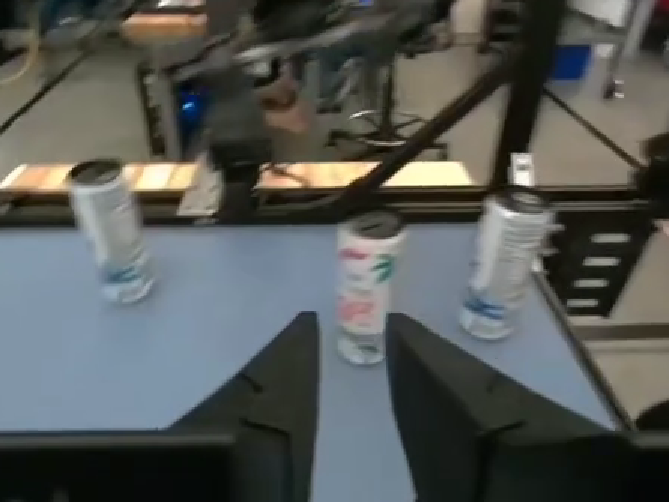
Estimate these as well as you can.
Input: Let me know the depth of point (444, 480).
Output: 2.8 inches.
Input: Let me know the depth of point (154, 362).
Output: 19.5 inches.
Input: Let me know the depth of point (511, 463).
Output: 2.1 inches.
